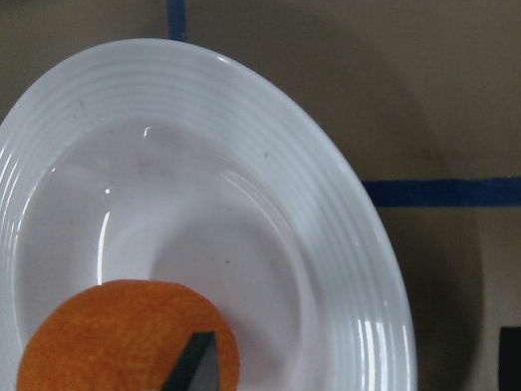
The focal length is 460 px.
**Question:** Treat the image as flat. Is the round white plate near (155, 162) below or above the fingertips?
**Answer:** Above

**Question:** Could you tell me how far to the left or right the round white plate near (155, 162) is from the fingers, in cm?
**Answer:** Left by 8.1cm

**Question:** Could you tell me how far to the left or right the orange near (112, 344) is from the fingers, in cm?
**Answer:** Left by 7.9cm

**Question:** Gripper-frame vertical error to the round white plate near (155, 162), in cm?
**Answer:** Up by 5.8cm

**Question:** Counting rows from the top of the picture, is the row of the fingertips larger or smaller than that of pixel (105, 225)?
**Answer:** Larger

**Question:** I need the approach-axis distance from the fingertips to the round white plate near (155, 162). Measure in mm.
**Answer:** Approximately 41mm

